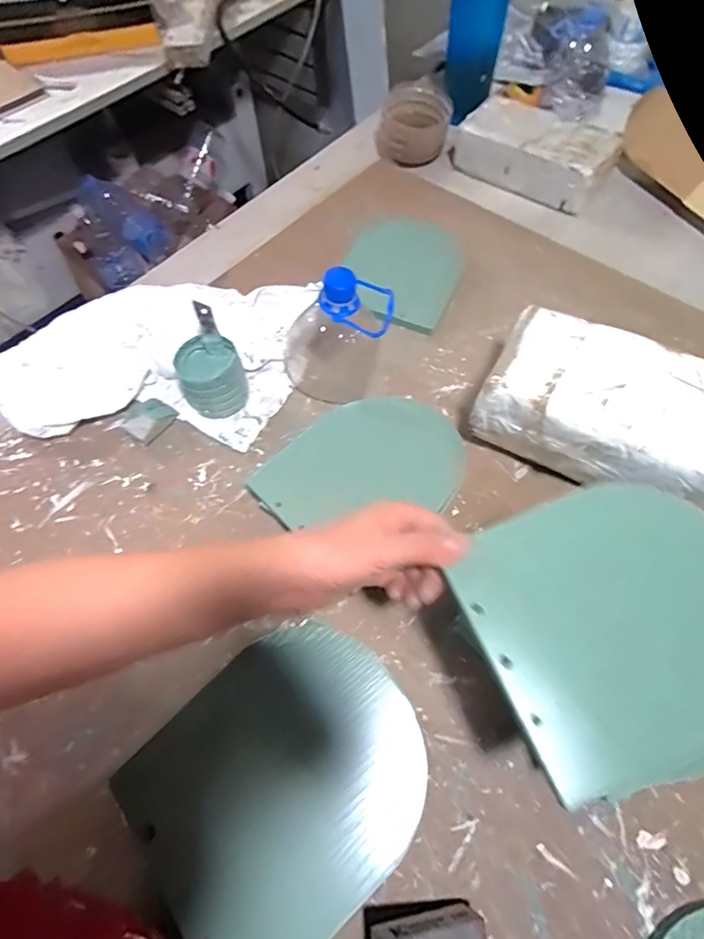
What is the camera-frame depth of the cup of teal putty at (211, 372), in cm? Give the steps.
Edges: (211, 334), (211, 419)
True size across the line of sight ≈ 8.9 cm
Size in pixels = 419 - 334 = 85 px
Focal length ≈ 470 px
Distance = focal length * true size / size in pixels = 470 * 8.9 / 85 = 49.2 cm
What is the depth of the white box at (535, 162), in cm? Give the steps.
Edges: (455, 128), (604, 177)
True size across the line of sight ≈ 22.1 cm
Size in pixels = sqrt((604 - 455)^2 + (177 - 128)^2) = 157 px
Distance = focal length * true size / size in pixels = 470 * 22.1 / 157 = 66.2 cm
